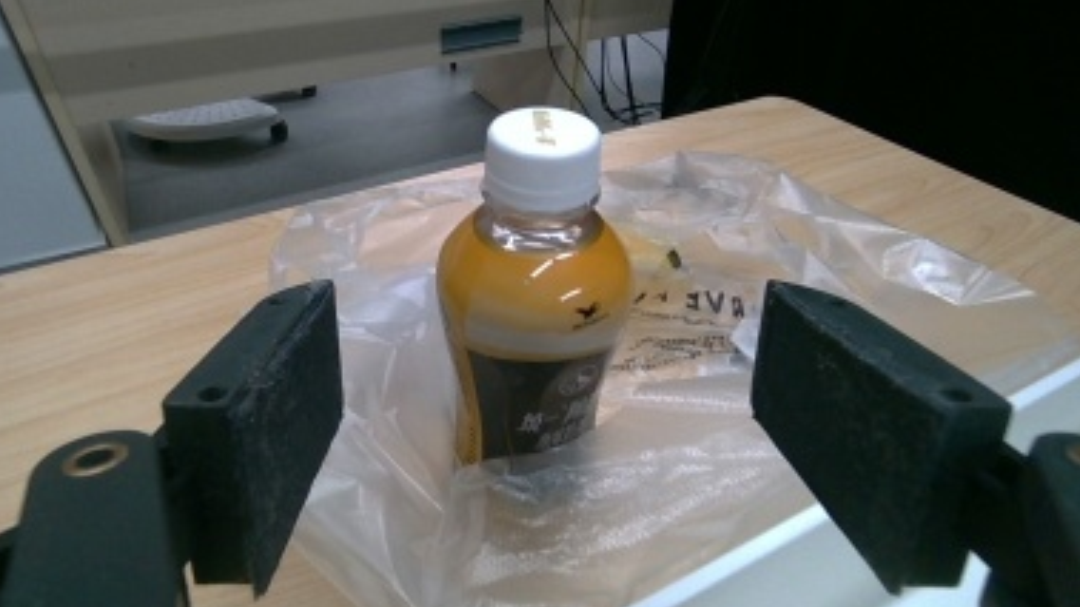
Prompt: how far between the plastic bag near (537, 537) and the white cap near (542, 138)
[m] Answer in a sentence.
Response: The 3D distance between the plastic bag near (537, 537) and the white cap near (542, 138) comes to 0.100 meters.

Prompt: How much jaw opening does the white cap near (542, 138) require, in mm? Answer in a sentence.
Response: The white cap near (542, 138) measures 29 millimeters across.

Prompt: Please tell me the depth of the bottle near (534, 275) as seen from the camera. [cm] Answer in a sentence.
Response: From the viewpoint of this photo, the bottle near (534, 275) is 16.4 centimeters away.

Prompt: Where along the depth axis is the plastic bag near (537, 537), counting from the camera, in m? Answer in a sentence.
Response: From where the picture was taken, the plastic bag near (537, 537) is about 0.154 meters away.

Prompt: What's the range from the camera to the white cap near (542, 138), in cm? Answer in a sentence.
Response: The z-distance from the camera to the white cap near (542, 138) is 15.5 centimeters.

